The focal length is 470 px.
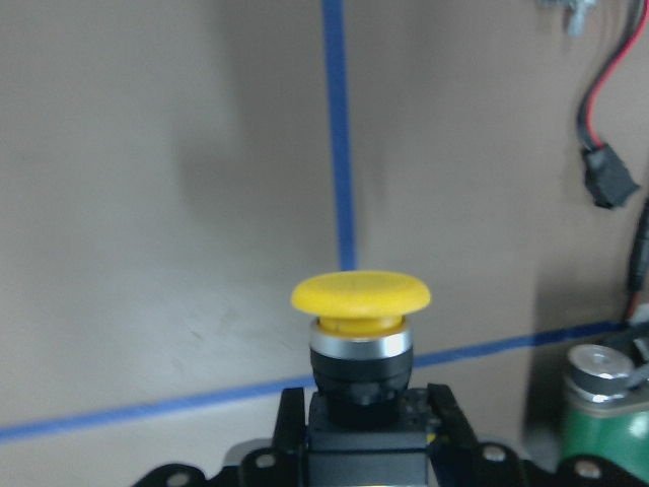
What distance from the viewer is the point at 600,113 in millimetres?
262

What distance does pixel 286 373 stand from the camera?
281 mm

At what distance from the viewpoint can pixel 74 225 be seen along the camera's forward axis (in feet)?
0.751

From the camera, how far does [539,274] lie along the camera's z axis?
290 mm

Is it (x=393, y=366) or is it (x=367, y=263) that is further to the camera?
(x=367, y=263)

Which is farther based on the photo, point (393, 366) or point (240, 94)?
point (240, 94)

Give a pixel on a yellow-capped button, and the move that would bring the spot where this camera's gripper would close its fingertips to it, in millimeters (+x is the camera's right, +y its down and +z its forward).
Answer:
(360, 305), offset (-3, -40, -28)

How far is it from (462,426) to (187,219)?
0.546ft

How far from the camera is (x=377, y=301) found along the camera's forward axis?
13.3cm

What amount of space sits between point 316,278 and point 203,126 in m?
0.117

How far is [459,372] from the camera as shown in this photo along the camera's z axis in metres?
0.304

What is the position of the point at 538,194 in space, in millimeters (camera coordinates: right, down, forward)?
(122, -30, 272)

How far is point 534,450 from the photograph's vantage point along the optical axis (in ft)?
1.116

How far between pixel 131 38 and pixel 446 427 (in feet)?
0.659

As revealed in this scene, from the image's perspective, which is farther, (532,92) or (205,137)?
(532,92)

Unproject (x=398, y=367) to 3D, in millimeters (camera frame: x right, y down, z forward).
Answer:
(20, 35, 134)

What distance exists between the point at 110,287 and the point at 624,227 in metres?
0.301

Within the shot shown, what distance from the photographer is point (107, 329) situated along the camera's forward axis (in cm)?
25.0
